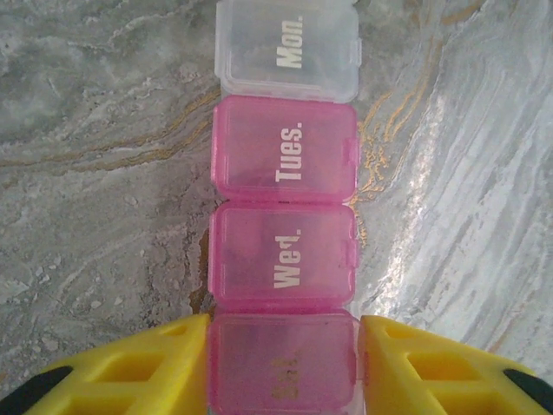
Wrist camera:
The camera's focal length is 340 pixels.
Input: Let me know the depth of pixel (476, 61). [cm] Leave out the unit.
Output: 12.9
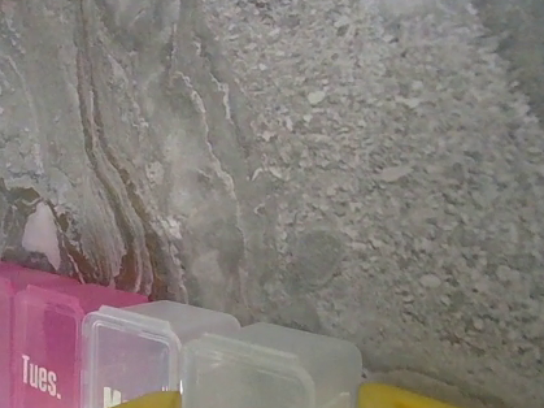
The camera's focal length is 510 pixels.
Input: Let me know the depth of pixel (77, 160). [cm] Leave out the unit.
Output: 14.8
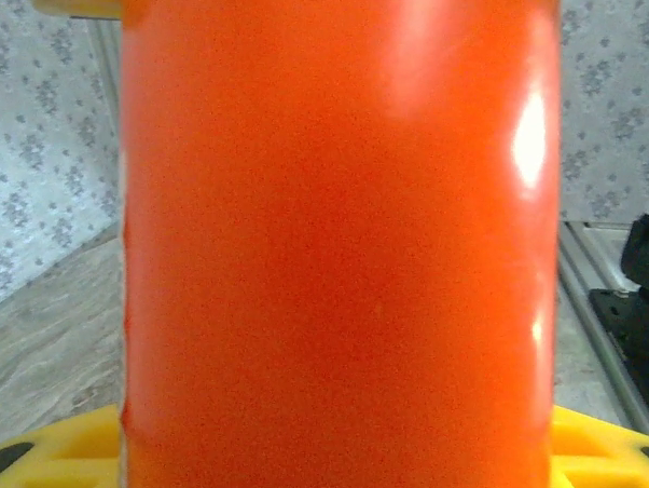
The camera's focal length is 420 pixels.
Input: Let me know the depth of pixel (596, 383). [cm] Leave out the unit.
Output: 40.0
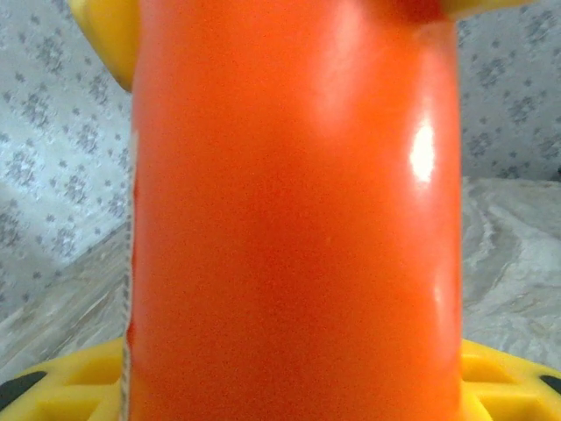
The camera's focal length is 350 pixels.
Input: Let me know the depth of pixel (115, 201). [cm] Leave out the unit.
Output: 63.1
